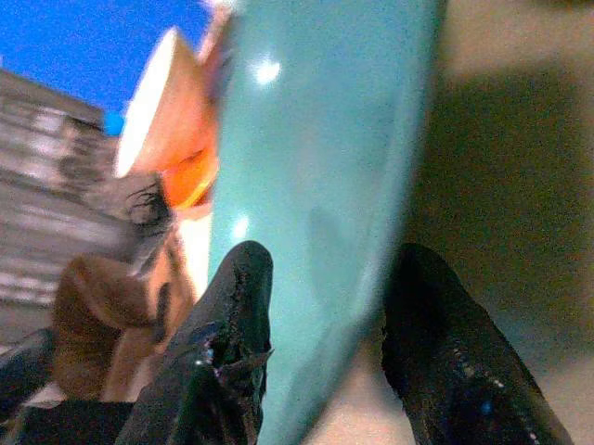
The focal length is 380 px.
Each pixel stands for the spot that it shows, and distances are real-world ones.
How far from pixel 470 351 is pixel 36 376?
24.4cm

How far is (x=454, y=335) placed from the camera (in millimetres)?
64

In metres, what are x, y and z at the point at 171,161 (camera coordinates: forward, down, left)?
(0.359, -0.055, 0.119)

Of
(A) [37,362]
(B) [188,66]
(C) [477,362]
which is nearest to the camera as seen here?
(C) [477,362]

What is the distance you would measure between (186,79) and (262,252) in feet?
0.948

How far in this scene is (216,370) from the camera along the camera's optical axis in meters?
0.061

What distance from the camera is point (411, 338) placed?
0.235 feet

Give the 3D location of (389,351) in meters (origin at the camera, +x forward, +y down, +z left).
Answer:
(0.077, 0.027, -0.019)

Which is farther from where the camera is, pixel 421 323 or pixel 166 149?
pixel 166 149

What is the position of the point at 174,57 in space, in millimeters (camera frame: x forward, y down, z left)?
(323, -140, 105)

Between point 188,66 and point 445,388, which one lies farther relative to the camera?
point 188,66

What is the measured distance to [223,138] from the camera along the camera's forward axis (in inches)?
10.22

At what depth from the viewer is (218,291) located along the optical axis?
0.073 meters

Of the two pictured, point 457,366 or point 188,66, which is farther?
point 188,66

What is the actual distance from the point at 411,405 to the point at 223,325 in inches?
1.51

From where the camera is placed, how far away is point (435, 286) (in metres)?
0.072

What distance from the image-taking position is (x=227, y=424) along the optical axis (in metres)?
0.062

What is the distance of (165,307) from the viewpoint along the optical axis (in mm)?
826

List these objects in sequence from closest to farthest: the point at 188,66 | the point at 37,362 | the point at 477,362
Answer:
the point at 477,362 → the point at 37,362 → the point at 188,66

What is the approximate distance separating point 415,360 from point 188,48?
0.354 meters

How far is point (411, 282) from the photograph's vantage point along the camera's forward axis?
0.247ft
